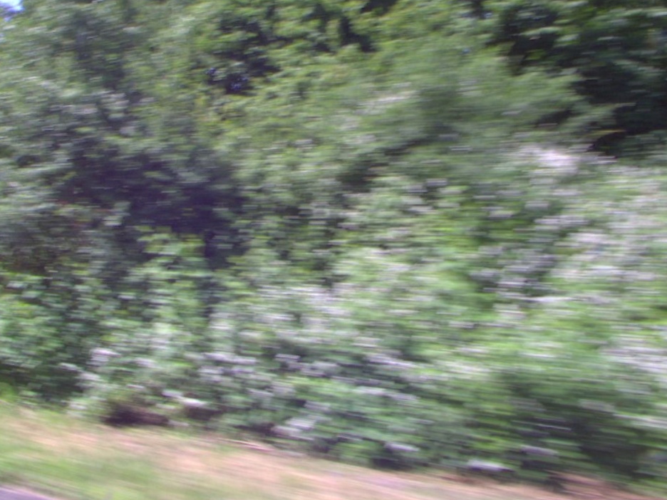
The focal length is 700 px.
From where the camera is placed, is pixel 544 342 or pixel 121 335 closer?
pixel 544 342

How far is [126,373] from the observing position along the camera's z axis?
7.38m

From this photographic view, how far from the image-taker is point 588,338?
19.1 ft

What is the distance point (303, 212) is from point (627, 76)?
7763mm

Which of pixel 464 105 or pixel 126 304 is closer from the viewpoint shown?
pixel 126 304

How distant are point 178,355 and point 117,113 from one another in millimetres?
3658

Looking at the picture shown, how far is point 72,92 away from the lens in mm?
8766

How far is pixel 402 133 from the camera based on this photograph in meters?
9.14

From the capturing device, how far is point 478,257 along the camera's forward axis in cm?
783

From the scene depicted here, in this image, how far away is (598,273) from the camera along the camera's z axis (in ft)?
25.3

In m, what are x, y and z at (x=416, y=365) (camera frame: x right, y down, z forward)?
(0.75, 1.04, 6.79)

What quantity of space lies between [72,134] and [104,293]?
2.63 metres

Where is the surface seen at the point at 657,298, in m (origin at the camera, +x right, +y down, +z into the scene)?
(2.97, 0.43, 7.19)

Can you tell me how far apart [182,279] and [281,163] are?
2455mm

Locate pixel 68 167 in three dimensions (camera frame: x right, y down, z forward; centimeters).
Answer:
(-348, -106, 878)

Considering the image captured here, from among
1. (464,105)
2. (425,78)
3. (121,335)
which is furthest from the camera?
(464,105)

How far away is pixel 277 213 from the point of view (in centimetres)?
968

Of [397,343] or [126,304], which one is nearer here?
[397,343]

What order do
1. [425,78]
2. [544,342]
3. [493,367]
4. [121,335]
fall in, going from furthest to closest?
[425,78] → [121,335] → [544,342] → [493,367]

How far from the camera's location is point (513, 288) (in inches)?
296

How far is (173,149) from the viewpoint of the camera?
30.0ft

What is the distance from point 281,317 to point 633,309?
3250 mm

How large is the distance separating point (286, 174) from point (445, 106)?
218 cm
